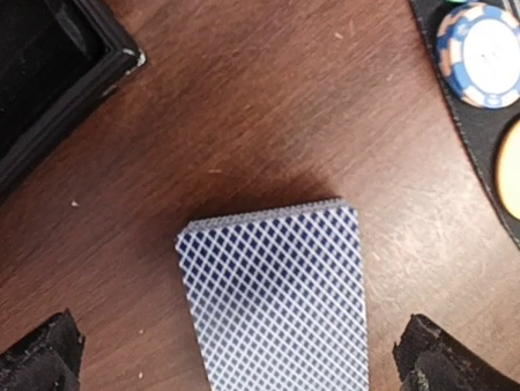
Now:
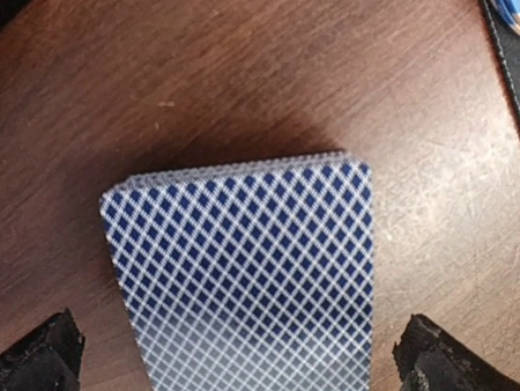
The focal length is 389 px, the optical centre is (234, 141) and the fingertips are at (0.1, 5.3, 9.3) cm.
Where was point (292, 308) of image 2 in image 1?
[308, 308]
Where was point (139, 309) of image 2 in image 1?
[200, 314]
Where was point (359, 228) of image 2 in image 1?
[351, 251]
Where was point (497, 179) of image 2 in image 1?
[460, 211]
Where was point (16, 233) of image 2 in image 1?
[98, 266]
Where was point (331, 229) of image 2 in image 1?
[331, 252]
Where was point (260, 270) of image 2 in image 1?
[285, 282]
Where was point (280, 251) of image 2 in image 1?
[298, 269]
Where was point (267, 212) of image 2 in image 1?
[288, 242]
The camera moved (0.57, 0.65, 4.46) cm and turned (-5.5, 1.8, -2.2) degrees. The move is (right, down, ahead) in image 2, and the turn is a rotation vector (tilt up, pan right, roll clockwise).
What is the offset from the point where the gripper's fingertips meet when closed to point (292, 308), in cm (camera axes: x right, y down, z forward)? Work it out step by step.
In image 1: (308, 308)
Lens distortion: too large to triangulate
Depth by eye ≈ 8.9 cm
Right of the camera ≈ 1.4 cm
Down from the camera ≈ 4.1 cm
Offset = (right, down, depth) - fingertips = (1.4, 4.1, 8.9) - (0.1, 5.3, 9.3) = (1.3, -1.2, -0.4) cm
Between the fingers? maybe
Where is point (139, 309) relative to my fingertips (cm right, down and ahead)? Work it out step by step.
In image 1: (200, 314)
Lens distortion: too large to triangulate
Depth by eye ≈ 8.9 cm
Right of the camera ≈ -2.4 cm
Down from the camera ≈ 4.2 cm
Offset = (right, down, depth) - fingertips = (-2.4, 4.2, 8.9) - (0.1, 5.3, 9.3) = (-2.5, -1.1, -0.4) cm
Between the fingers? maybe
